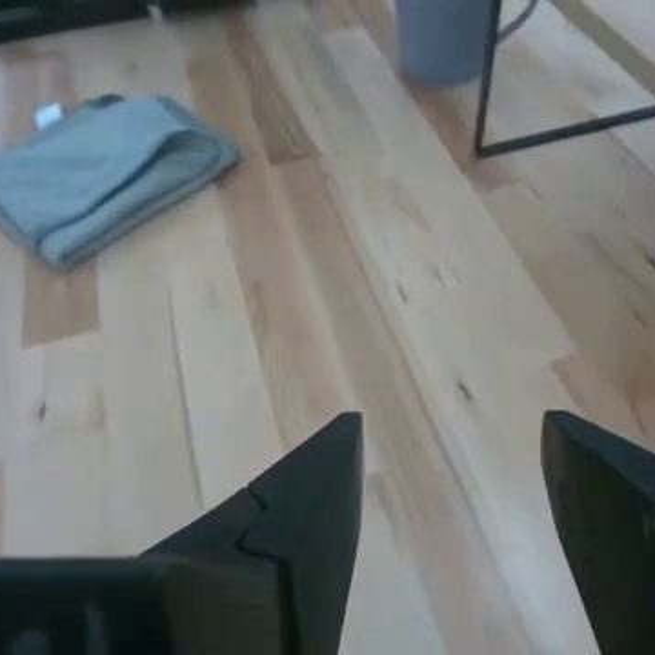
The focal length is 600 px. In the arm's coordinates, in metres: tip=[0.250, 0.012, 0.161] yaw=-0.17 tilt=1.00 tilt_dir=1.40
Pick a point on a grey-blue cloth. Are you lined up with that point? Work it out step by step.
Grey-blue cloth: pixel (70, 190)
Spot straight below the gripper: (421, 626)
Offset right in the picture ≈ -0.241 m
Offset up in the picture ≈ 0.277 m
Picture right, in the arm's axes = (cos(yaw), sin(yaw)) = (cos(-0.17), sin(-0.17)) = (0.986, -0.169)
Picture up, in the arm's axes = (-sin(yaw), cos(yaw)) = (0.169, 0.986)
Move = offset right × picture right + offset up × picture up = -0.241 × (0.986, -0.169) + 0.277 × (0.169, 0.986) = (-0.191, 0.314) m
Goal = tip + move = (0.250, 0.012) + (-0.191, 0.314) = (0.059, 0.326) m
Length of the move = √((-0.191)² + 0.314²) = 0.368 m
Lined up (within 0.02 m)? 0.368 ≥ 0.02, so no
